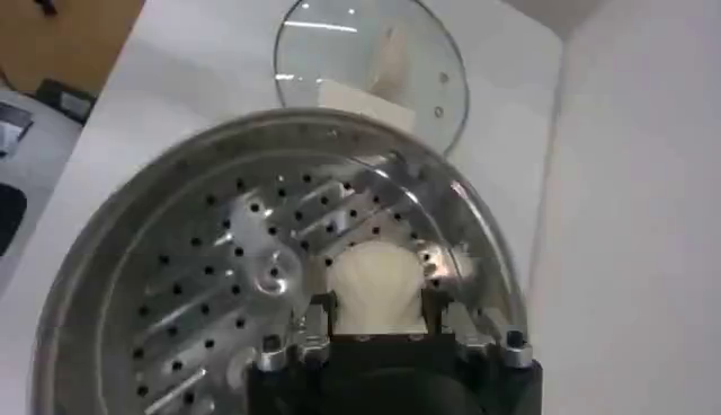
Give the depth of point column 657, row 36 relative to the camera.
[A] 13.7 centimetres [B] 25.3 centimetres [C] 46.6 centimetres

[C]

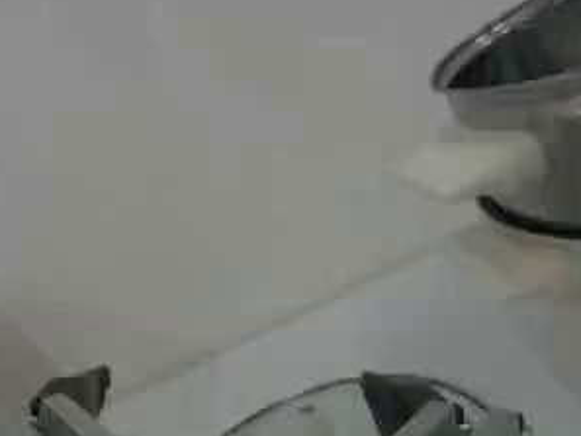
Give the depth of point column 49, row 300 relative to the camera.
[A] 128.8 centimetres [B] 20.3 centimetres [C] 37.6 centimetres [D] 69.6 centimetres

[D]

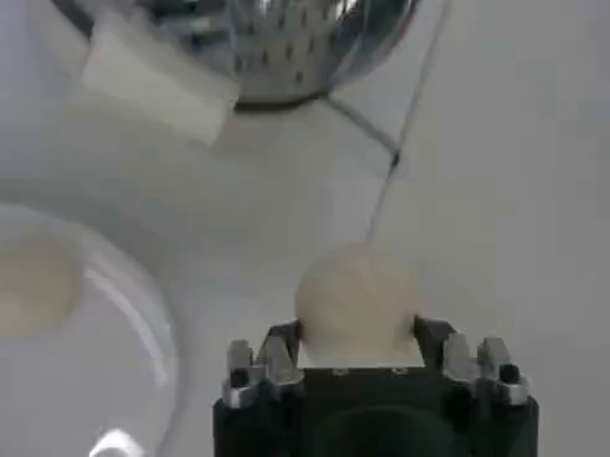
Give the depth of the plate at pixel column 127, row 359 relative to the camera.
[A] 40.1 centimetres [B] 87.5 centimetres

[A]

